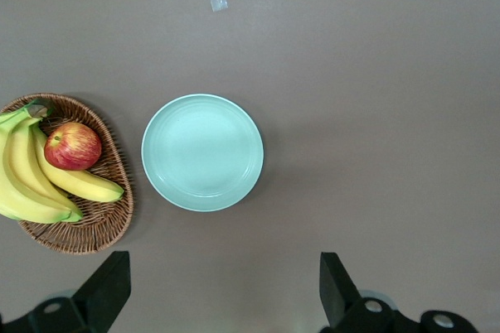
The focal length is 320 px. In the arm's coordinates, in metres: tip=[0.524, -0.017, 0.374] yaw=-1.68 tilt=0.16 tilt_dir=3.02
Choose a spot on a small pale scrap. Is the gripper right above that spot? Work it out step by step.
Small pale scrap: at (219, 2)
Where the gripper would land: (240, 121)
Error right in the image ≈ -0.027 m
Error up in the image ≈ 0.185 m
Image right, in the arm's axes = (cos(yaw), sin(yaw)) = (cos(-1.68), sin(-1.68)) = (-0.109, -0.994)
Image up, in the arm's axes = (-sin(yaw), cos(yaw)) = (0.994, -0.109)
Move = error right · image right + error up · image up = -0.027 · (-0.109, -0.994) + 0.185 · (0.994, -0.109) = (0.187, 0.007) m
Goal = tip + move = (0.524, -0.017) + (0.187, 0.007) = (0.711, -0.010) m
Length of the move = √(0.187² + 0.007²) = 0.187 m
Lined up (within 0.02 m)? 0.187 ≥ 0.02, so no
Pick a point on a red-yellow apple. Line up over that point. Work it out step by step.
Red-yellow apple: at (73, 147)
Where the gripper would land: (240, 121)
Error right in the image ≈ -0.242 m
Error up in the image ≈ -0.021 m
Image right, in the arm's axes = (cos(yaw), sin(yaw)) = (cos(-1.68), sin(-1.68)) = (-0.109, -0.994)
Image up, in the arm's axes = (-sin(yaw), cos(yaw)) = (0.994, -0.109)
Move = error right · image right + error up · image up = -0.242 · (-0.109, -0.994) + (-0.021) · (0.994, -0.109) = (0.006, 0.243) m
Goal = tip + move = (0.524, -0.017) + (0.006, 0.243) = (0.530, 0.226) m
Length of the move = √(0.006² + 0.243²) = 0.243 m
Lined up already (within 0.02 m)? 0.243 ≥ 0.02, so no
